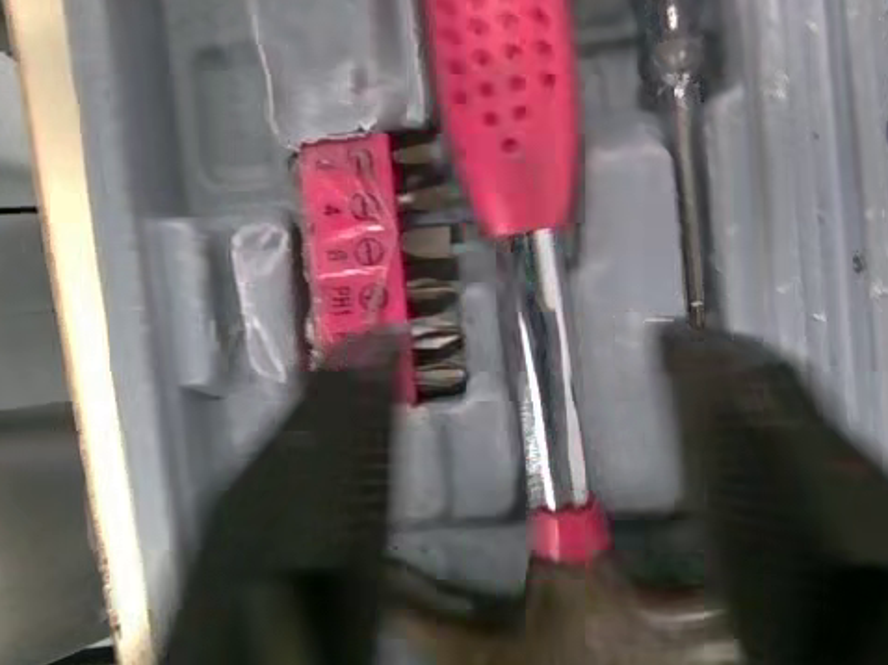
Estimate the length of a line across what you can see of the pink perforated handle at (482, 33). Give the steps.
Actual size ≈ 2.3 cm
Edge pixels: (432, 40), (568, 23)
Size in pixels = √((568 − 432)² + (40 − 23)²) = 137 px
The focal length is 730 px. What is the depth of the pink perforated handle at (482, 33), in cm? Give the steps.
Depth = focal length × actual size / size in pixels = 730 × 2.3 / 137 = 12.3 cm
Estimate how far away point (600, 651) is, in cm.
12.2
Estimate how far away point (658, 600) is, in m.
0.123
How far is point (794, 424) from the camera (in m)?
0.070
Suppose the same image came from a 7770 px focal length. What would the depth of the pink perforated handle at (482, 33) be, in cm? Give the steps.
Depth = focal length × actual size / size in pixels = 7770 × 2.3 / 137 = 130.4 cm
